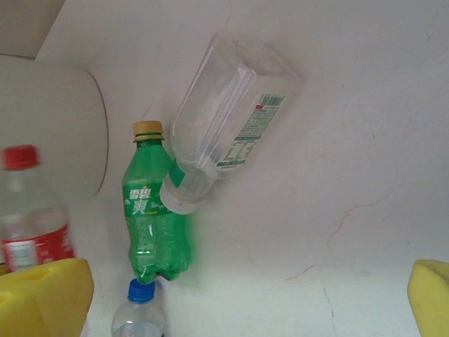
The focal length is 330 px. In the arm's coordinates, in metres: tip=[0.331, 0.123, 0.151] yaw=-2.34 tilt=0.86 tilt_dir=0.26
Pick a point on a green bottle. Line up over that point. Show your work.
Green bottle: pixel (159, 252)
Spot straight below the gripper: (416, 204)
Error right in the picture ≈ -0.221 m
Error up in the picture ≈ -0.075 m
Picture right, in the arm's axes = (cos(yaw), sin(yaw)) = (cos(-2.34), sin(-2.34)) = (-0.696, -0.718)
Picture up, in the arm's axes = (-sin(yaw), cos(yaw)) = (0.718, -0.696)
Move = error right · picture right + error up · picture up = -0.221 · (-0.696, -0.718) + (-0.075) · (0.718, -0.696) = (0.100, 0.211) m
Goal = tip + move = (0.331, 0.123) + (0.100, 0.211) = (0.431, 0.334) m
Distance to move = √(0.100² + 0.211²) = 0.233 m
Already lined up (within 0.02 m)? 0.233 ≥ 0.02, so no
